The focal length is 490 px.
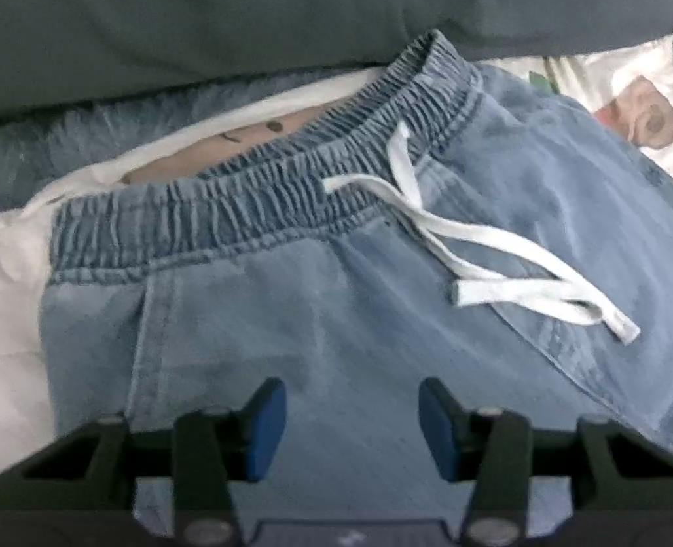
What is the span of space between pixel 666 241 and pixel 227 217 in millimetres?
338

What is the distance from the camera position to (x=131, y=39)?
0.224 meters

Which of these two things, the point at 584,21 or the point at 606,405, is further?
the point at 584,21

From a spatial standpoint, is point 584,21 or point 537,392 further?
point 584,21

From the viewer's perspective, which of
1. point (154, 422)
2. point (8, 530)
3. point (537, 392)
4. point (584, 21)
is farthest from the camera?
point (584, 21)

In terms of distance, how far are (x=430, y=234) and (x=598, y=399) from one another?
142 millimetres

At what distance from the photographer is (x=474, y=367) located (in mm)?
238

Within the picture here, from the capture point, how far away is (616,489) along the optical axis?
0.062 meters

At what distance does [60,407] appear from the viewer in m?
0.154

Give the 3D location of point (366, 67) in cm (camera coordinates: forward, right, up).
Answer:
(35.0, 2.3, 16.0)

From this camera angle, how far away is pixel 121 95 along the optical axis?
0.263 metres

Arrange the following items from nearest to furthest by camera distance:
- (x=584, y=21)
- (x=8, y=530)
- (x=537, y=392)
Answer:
(x=8, y=530) < (x=537, y=392) < (x=584, y=21)

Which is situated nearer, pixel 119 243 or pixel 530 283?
pixel 119 243

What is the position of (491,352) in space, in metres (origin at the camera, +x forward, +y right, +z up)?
(0.244, 0.082, -0.042)

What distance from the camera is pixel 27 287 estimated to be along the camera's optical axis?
195mm

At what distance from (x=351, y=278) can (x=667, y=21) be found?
1.518 feet

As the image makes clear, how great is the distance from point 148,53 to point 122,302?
150 millimetres

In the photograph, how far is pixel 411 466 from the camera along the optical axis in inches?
8.11

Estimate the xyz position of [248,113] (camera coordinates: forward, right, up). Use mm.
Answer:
(306, -59, 107)

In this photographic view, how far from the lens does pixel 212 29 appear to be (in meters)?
0.245

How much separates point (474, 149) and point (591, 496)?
0.892ft

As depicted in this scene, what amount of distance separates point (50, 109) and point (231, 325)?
7.57 inches

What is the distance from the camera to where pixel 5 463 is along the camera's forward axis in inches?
6.08
